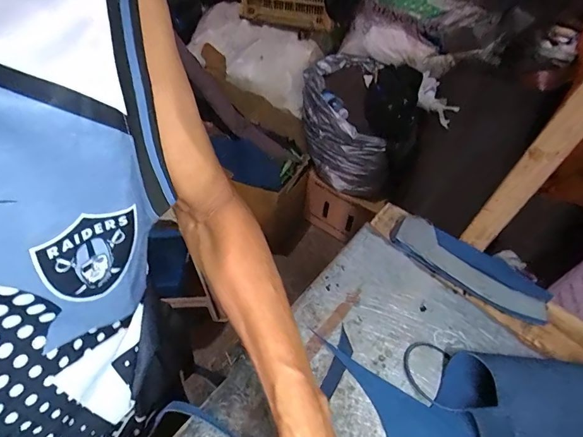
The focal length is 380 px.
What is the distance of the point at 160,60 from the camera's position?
0.830ft

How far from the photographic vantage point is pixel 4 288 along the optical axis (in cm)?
20.9

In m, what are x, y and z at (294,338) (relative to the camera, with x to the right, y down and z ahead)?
(0.003, 0.106, 0.333)

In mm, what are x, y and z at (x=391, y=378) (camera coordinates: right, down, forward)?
(120, 193, 457)

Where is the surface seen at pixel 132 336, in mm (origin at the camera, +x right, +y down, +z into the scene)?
(-146, 108, 343)

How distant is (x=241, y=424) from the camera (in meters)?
0.409

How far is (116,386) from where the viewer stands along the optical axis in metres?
0.341

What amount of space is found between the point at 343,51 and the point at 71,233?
1.441 metres

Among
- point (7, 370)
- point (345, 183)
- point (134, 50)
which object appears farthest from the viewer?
point (345, 183)

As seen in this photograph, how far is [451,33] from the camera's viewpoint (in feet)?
4.047

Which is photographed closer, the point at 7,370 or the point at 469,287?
the point at 7,370

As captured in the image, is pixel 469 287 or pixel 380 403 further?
pixel 469 287

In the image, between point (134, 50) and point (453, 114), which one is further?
point (453, 114)

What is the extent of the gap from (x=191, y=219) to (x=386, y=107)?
108.0cm

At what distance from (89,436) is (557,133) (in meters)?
0.654

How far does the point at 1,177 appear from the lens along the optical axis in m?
0.179

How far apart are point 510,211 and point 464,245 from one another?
0.267 ft

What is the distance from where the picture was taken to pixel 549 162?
1.485ft

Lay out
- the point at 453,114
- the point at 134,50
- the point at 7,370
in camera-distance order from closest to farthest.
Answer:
the point at 134,50, the point at 7,370, the point at 453,114

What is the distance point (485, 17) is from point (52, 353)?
129.2cm

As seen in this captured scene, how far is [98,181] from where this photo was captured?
0.223m

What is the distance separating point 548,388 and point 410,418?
0.157m

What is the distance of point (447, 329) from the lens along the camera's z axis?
50.3cm
